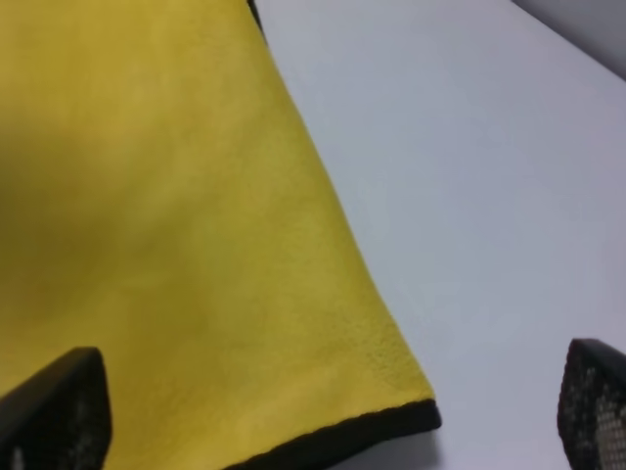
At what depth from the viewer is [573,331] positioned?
10.45 inches

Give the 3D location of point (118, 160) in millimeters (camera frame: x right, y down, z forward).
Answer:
(-85, -32, 258)

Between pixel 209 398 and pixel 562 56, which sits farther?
pixel 562 56

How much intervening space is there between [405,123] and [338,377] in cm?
13.8

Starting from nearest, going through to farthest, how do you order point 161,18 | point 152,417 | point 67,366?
point 67,366 → point 152,417 → point 161,18

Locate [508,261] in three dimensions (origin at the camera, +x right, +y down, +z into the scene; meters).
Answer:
(0.088, 0.012, 0.274)

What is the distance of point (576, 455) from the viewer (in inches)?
4.24

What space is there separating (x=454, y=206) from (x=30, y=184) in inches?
7.30

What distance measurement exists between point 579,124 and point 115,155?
23.4 centimetres

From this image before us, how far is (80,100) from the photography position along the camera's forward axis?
0.268 meters

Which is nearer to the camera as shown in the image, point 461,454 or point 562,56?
point 461,454

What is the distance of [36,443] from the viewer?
8.6cm

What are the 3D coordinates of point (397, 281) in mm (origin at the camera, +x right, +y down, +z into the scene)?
(36, 20, 260)

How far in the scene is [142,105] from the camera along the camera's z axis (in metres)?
0.272

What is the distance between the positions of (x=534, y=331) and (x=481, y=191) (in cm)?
7.0

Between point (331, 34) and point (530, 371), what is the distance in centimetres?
19.1

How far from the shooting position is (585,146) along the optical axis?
1.023 ft

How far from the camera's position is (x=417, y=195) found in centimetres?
28.0

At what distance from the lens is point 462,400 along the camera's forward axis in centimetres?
24.3

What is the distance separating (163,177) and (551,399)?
188 mm

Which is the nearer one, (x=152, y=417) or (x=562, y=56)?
(x=152, y=417)

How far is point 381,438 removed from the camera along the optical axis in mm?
215

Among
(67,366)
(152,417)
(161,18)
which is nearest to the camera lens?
(67,366)
